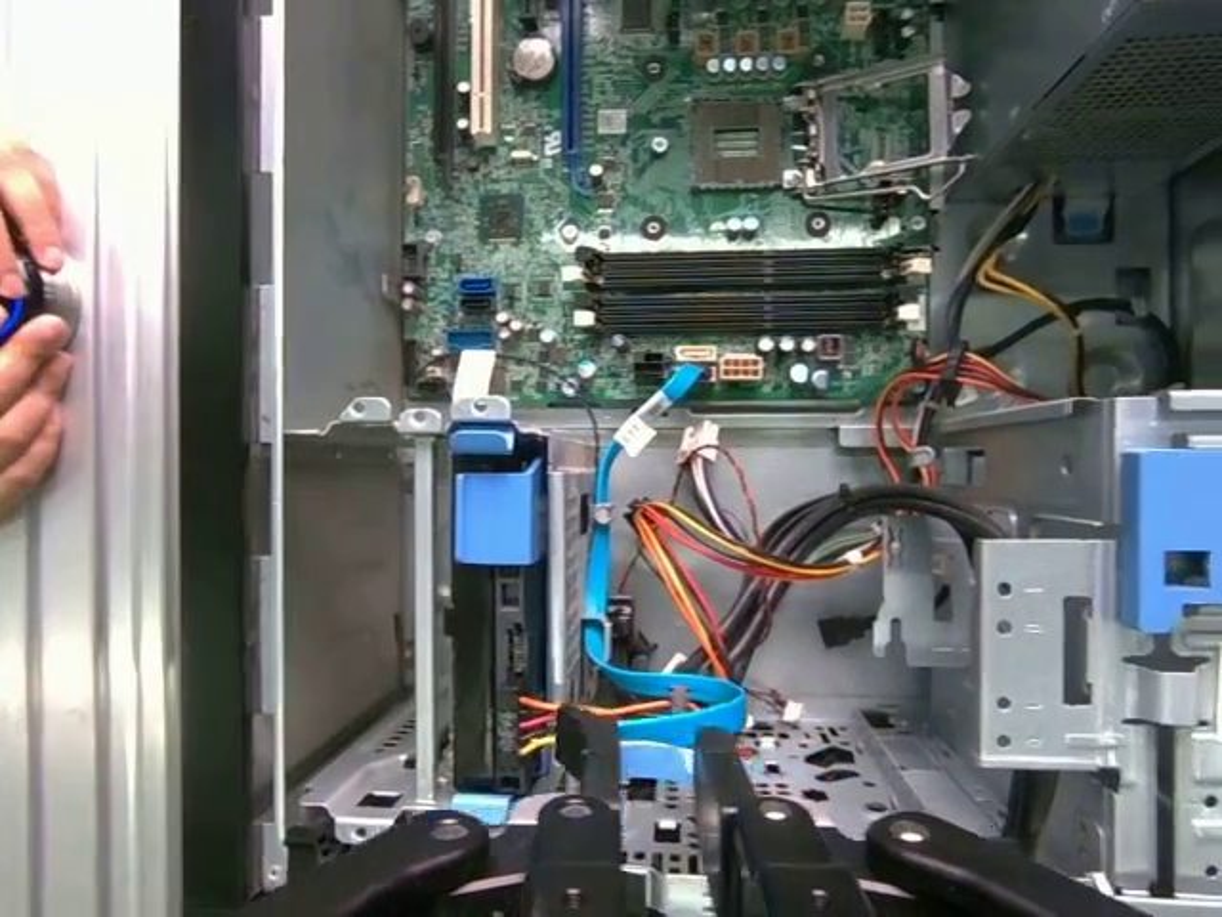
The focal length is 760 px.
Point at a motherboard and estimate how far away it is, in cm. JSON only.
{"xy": [652, 186], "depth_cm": 34.9}
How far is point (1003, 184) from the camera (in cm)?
32.5
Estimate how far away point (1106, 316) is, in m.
0.337
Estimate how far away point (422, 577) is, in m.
0.220
